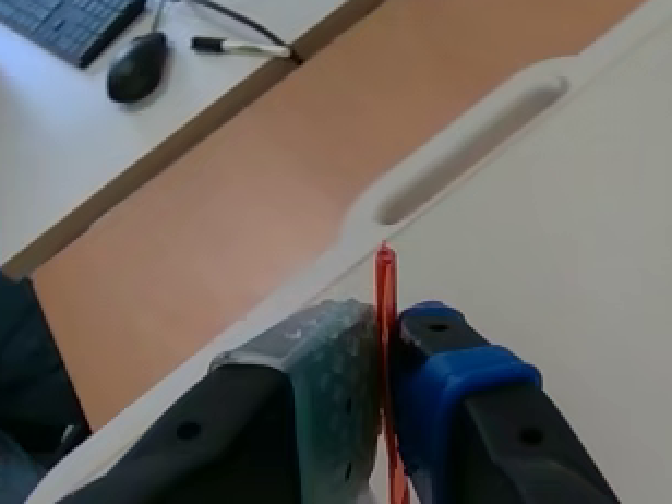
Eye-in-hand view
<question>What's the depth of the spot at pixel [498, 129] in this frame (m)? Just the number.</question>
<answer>0.385</answer>
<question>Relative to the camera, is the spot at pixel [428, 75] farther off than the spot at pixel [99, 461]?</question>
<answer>yes</answer>
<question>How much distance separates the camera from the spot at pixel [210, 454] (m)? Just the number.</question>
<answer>0.086</answer>
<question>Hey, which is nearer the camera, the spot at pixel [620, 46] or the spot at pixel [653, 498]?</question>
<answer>spot at pixel [653, 498]</answer>
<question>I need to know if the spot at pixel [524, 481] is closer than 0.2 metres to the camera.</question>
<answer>yes</answer>
